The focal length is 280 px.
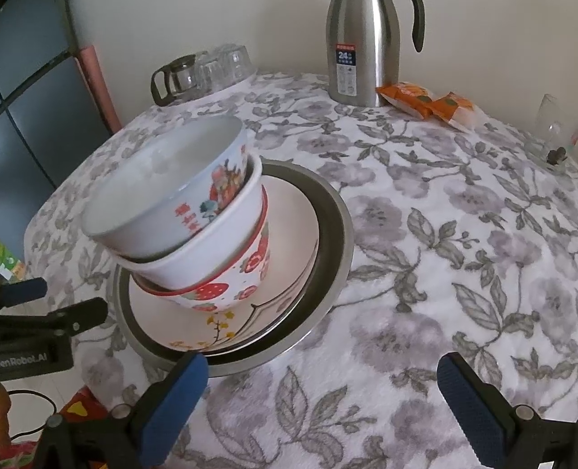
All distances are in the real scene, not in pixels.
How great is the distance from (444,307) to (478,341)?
42 millimetres

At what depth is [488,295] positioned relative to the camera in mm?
195

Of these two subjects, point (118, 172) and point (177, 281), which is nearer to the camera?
point (177, 281)

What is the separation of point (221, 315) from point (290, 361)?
0.066 m

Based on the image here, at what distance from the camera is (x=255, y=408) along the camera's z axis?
174 mm

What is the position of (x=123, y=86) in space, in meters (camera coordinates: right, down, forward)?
(-0.860, -0.782, 1.084)

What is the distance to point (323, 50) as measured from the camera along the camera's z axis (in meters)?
0.558

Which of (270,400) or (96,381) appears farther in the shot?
(96,381)

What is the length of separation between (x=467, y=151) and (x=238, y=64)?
54.9cm

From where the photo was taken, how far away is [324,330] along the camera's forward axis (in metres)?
0.205

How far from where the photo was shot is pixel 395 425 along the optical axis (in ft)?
0.485

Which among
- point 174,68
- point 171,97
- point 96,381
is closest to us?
point 96,381

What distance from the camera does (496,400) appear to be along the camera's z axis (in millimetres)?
55

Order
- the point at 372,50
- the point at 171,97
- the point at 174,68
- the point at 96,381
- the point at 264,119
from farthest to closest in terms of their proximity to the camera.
the point at 171,97, the point at 174,68, the point at 264,119, the point at 372,50, the point at 96,381

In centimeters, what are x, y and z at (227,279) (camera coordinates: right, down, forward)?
(-3.8, 2.7, 16.4)

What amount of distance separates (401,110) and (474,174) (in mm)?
192

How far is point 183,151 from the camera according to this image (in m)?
0.190

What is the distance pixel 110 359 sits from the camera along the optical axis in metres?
0.215

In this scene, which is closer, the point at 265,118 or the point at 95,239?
the point at 95,239

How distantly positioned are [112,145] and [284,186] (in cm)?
56.3

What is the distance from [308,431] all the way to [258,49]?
0.817 metres

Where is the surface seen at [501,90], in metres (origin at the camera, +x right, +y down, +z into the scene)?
(0.408, -0.314, 0.378)

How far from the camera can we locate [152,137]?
0.513m
